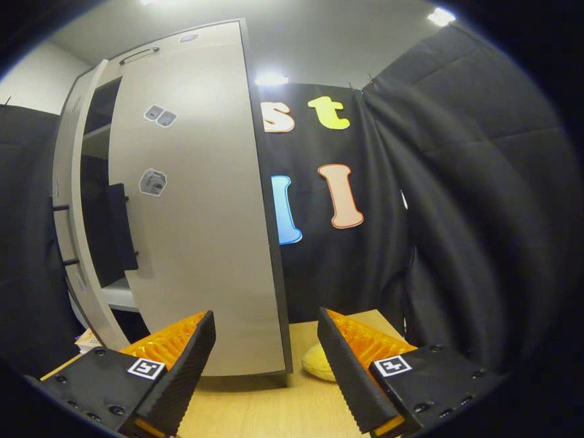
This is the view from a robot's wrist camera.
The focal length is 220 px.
From where this photo was taken, how far away is the spot at (309, 324)?
0.738 m

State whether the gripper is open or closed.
The gripper is open.

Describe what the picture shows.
A gripper with two black and orange fingers faces a tall, light-coloured cabinet on a wooden surface, with black curtains and colourful letters behind it.

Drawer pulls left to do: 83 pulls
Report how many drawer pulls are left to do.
83 pulls

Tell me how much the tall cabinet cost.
The photo doesn't show what the cabinet cost, so I can't tell.

